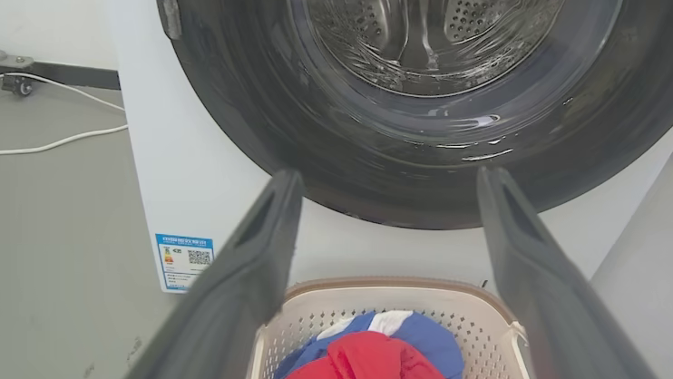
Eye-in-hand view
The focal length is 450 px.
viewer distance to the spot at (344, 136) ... 18 in
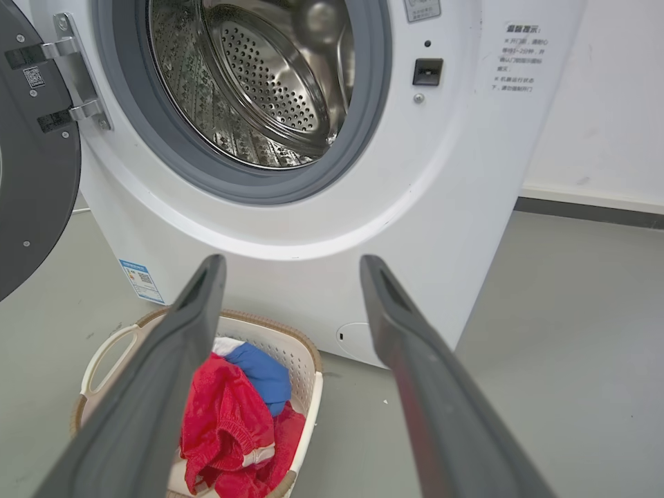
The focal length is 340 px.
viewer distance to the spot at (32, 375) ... 23 in
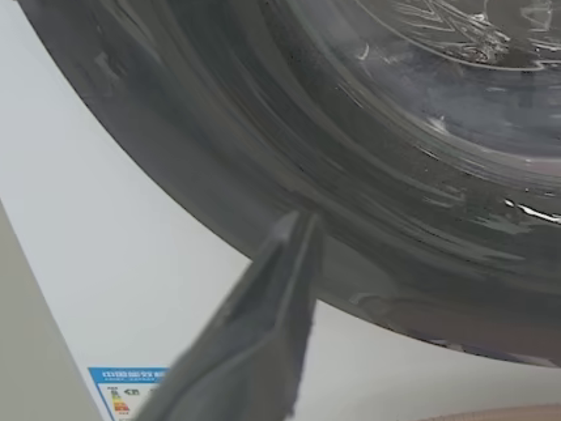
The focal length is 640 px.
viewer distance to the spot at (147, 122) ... 13 in
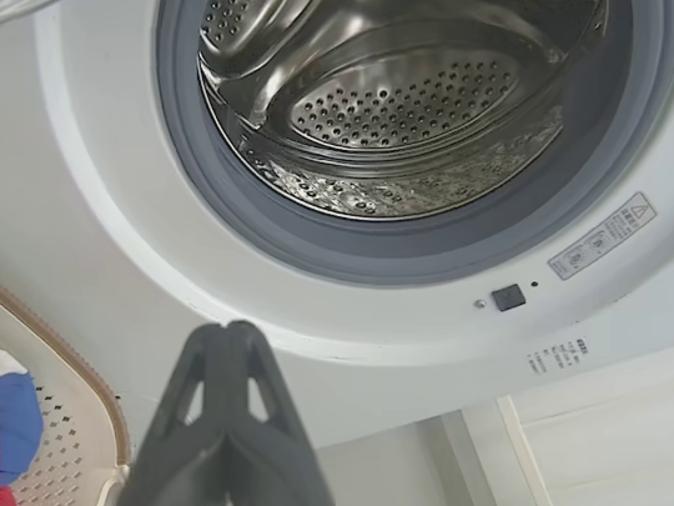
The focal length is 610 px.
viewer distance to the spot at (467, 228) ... 20 in
